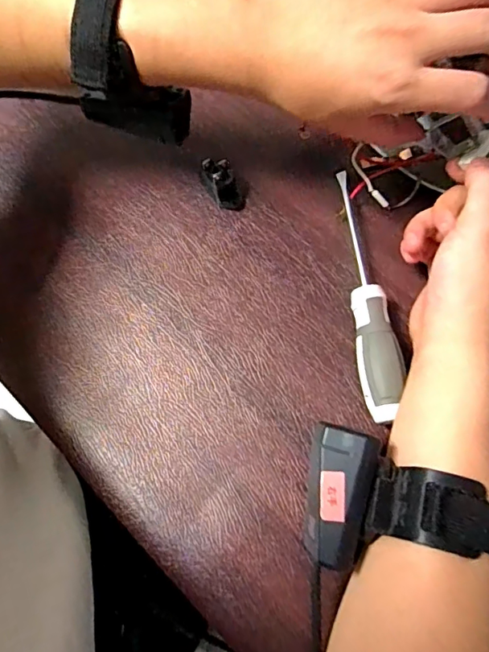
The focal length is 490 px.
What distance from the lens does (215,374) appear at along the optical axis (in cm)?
32.7

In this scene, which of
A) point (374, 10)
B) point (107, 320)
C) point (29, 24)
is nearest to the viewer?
point (374, 10)

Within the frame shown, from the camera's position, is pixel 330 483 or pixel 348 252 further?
pixel 348 252

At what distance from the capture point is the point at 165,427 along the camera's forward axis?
1.037 feet

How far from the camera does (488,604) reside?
216 mm

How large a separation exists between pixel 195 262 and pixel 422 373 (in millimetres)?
177

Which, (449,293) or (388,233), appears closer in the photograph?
(449,293)

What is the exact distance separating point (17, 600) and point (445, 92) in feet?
1.102

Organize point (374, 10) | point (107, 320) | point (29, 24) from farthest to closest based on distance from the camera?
point (107, 320) > point (29, 24) > point (374, 10)

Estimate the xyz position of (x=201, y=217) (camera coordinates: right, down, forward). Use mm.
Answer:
(-33, -82, 371)

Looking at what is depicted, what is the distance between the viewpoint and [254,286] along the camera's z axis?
348 millimetres

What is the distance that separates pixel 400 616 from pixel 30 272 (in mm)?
322

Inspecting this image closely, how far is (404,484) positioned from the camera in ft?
0.810

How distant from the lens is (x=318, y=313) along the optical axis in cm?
33.7

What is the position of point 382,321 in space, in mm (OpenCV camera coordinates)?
(87, -3, 306)

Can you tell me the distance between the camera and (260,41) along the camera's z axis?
258mm

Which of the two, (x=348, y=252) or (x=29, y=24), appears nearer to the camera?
(x=29, y=24)

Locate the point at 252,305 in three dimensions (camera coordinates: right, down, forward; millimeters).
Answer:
(6, -14, 343)

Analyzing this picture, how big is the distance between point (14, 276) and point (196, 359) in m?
0.155

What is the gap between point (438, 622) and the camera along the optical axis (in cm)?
20.8

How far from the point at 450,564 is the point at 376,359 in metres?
0.118

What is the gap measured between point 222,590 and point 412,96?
0.940ft

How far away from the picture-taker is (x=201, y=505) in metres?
0.297
